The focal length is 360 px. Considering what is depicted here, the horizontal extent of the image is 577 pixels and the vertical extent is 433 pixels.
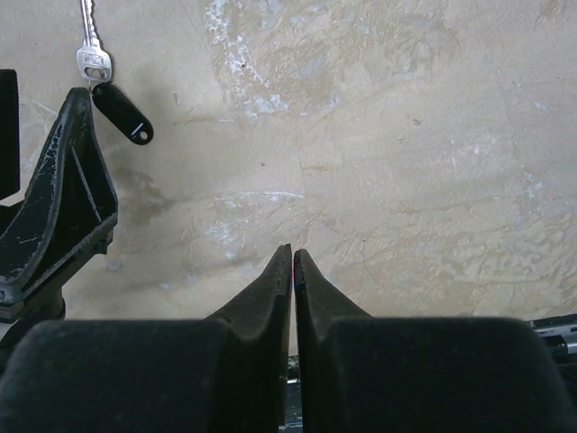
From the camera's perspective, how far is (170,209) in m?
0.282

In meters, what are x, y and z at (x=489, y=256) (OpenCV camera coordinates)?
(0.146, 0.027, 0.263)

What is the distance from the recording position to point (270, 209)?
0.885 ft

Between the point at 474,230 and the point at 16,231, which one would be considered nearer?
the point at 16,231

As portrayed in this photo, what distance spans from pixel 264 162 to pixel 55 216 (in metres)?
0.131

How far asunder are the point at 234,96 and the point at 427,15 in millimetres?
124

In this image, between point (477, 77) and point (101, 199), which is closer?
point (477, 77)

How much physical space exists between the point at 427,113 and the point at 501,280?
0.145 metres

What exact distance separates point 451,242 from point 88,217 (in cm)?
24.7

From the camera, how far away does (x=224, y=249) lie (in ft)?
0.963

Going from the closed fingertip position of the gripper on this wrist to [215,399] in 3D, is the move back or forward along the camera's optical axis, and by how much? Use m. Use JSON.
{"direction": "back", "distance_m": 0.115}

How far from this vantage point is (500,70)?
20.5 centimetres

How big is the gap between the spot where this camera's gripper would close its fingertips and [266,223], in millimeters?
128

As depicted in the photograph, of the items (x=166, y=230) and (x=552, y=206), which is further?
(x=166, y=230)

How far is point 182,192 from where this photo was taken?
0.273 meters

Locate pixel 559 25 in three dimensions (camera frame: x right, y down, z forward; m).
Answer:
(0.144, -0.107, 0.191)

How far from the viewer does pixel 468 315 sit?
291mm

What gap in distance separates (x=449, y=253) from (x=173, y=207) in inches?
8.51

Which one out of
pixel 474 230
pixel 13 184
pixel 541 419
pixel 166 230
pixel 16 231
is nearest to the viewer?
pixel 541 419

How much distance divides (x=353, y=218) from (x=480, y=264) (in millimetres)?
104

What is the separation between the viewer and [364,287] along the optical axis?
0.292 metres

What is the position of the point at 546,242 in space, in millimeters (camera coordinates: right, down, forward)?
(181, 15, 251)

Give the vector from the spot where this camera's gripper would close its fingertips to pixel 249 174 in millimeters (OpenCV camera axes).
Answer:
(-32, -50, 109)

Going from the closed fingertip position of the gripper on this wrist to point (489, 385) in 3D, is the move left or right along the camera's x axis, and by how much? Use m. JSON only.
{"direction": "right", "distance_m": 0.018}

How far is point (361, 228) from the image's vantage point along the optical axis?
0.874ft

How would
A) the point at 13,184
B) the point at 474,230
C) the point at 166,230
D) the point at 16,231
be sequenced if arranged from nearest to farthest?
1. the point at 16,231
2. the point at 13,184
3. the point at 474,230
4. the point at 166,230

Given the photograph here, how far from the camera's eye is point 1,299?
150mm
